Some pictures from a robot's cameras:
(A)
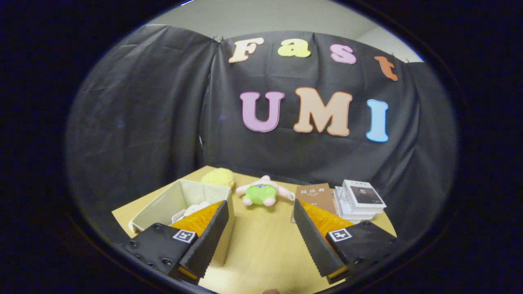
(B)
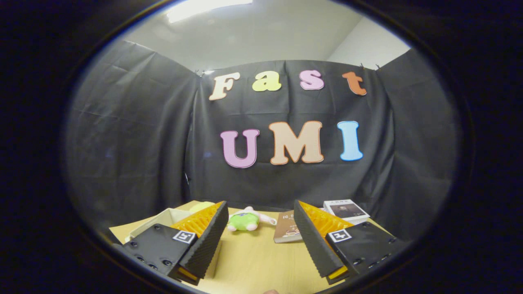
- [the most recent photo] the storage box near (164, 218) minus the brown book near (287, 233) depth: -12 centimeters
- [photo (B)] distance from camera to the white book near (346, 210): 49 centimeters
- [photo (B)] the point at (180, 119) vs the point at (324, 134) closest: the point at (324, 134)
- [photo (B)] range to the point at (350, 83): 84 centimeters
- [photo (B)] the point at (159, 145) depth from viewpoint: 82 centimeters
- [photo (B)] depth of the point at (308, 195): 87 centimeters
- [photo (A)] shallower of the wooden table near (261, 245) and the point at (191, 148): the wooden table near (261, 245)
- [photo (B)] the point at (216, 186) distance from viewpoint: 104 centimeters
